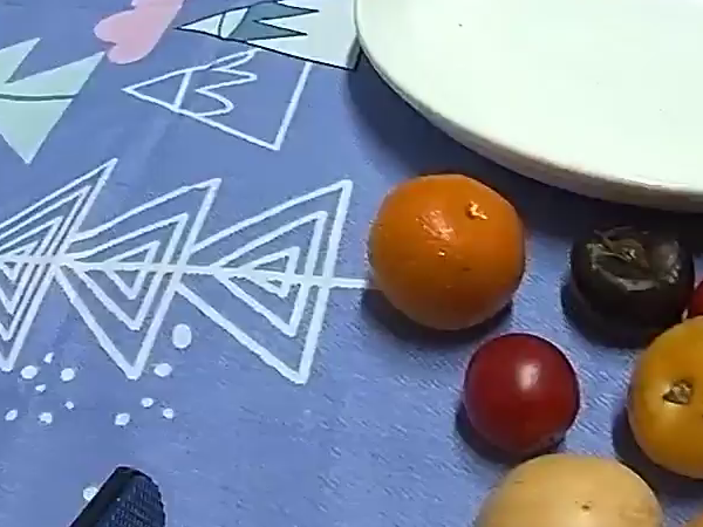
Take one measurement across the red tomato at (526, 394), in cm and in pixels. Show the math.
True size ≈ 3.1 cm
Edge pixels: (463, 394), (579, 394)
Apparent size = 579 − 463 = 116 px
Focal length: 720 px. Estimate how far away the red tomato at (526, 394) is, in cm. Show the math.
Depth = focal length × true size / apparent size = 720 × 3.1 / 116 = 19.2 cm
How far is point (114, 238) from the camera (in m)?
0.25
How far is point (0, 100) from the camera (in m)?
0.31
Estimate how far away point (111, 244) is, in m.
0.25
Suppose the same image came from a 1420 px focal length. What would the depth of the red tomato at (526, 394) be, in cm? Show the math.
Depth = focal length × true size / apparent size = 1420 × 3.1 / 116 = 37.9 cm
